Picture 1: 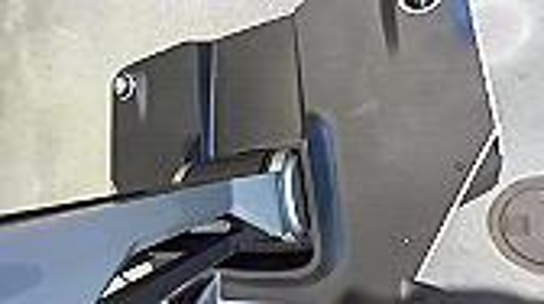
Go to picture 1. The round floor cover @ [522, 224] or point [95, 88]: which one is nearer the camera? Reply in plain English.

Pretty sure it's the round floor cover @ [522, 224].

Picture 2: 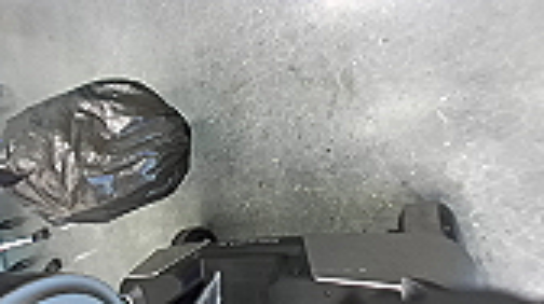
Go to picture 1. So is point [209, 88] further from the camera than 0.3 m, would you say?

yes

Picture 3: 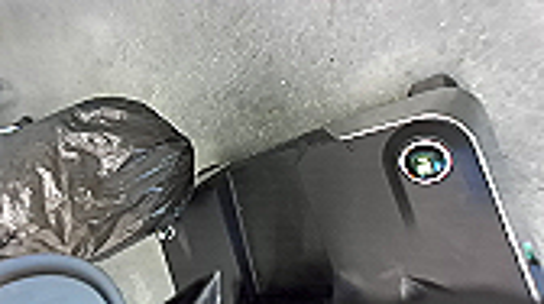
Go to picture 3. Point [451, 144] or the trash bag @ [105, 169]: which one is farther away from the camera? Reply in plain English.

The more distant is the trash bag @ [105, 169].

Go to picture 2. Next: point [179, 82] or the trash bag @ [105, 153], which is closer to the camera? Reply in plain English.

The trash bag @ [105, 153] is nearer.

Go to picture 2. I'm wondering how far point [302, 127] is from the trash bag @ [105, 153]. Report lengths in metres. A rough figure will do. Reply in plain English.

Straight line: 0.38 m.

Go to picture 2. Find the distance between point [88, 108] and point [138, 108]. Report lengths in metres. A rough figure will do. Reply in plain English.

Roughly 0.08 m.

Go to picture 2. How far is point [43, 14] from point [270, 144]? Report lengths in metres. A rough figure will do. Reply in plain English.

They're about 1.15 m apart.

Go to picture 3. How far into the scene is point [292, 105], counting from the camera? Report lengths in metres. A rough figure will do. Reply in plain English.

I'd estimate 0.72 m.

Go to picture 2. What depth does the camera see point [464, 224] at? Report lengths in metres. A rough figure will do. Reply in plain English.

I'd estimate 0.50 m.

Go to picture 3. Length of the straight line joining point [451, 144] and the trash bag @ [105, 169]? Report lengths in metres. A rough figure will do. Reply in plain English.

They're about 0.46 m apart.

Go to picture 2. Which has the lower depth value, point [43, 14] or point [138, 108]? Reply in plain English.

Point [138, 108] is closest.

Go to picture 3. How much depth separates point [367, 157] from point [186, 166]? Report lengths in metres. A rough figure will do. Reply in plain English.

That's about 0.10 m.

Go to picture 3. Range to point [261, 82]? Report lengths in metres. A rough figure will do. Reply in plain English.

Maybe 0.74 m.

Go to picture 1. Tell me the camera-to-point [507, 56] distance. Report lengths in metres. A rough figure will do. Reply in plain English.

Depth: 0.57 m.

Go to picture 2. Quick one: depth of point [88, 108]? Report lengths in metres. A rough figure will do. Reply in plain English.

The depth is 0.50 m.

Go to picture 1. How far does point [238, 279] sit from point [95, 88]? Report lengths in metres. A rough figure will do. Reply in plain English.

They're about 0.90 m apart.

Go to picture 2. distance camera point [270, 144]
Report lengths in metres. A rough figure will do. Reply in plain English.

0.69 m from the camera.

